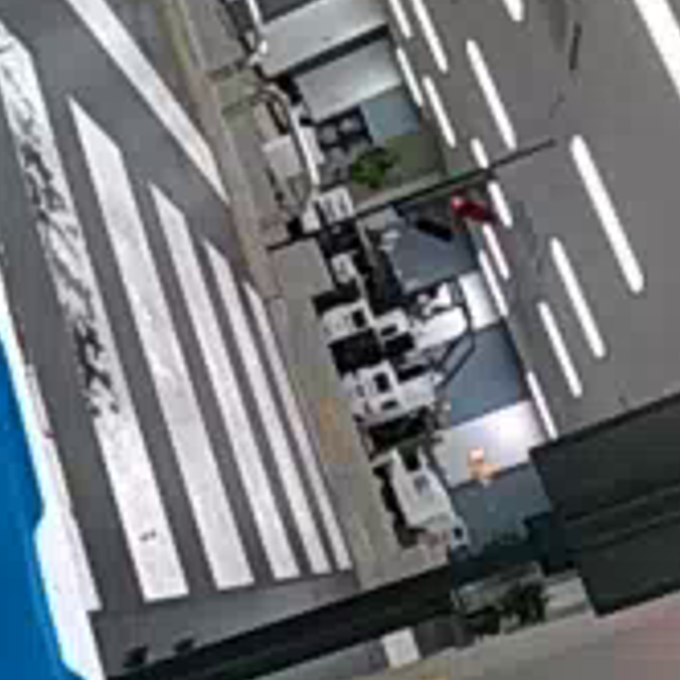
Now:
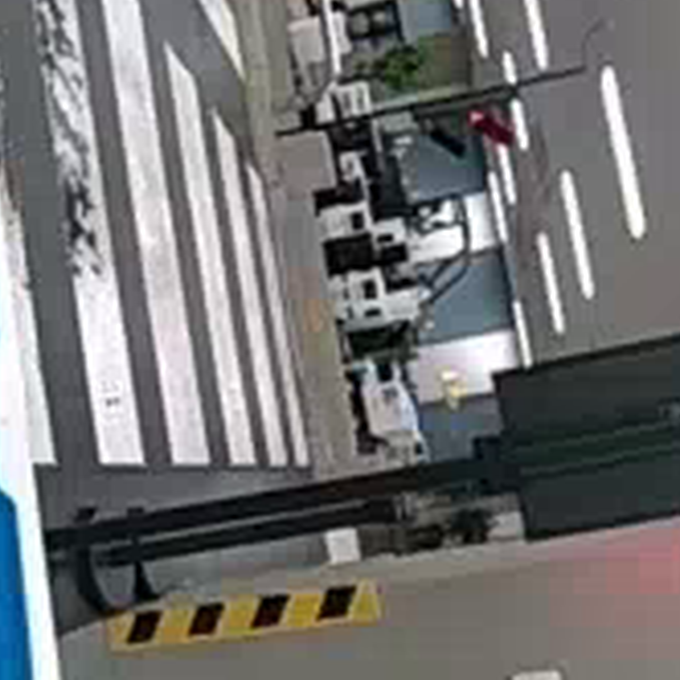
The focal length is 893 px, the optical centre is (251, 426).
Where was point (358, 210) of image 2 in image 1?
[358, 308]
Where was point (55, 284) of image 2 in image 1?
[76, 429]
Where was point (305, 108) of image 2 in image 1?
[290, 220]
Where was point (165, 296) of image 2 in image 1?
[186, 426]
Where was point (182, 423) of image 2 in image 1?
[220, 547]
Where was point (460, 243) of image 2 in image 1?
[463, 324]
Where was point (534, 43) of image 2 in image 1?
[499, 126]
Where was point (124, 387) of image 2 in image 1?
[158, 520]
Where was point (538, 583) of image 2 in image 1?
[614, 657]
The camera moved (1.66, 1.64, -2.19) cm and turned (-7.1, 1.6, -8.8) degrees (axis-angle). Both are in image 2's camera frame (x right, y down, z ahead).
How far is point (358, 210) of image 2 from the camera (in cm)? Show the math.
Same point in image 1: (358, 308)
Lens distortion: small
With the camera's turn undone = (358, 308) rotated by (7.1, -1.6, 8.8) degrees = (361, 210)
Parallax in x = 361 - 358 = 3 px, too small to triangulate
Estimated depth: about 741.9 cm
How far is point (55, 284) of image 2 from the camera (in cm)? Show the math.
Same point in image 1: (76, 429)
Lens distortion: small
With the camera's turn undone = (76, 429) rotated by (7.1, -1.6, 8.8) degrees = (58, 289)
Parallax in y = 289 - 284 = 5 px, too small to triangulate
Estimated depth: about 267.0 cm
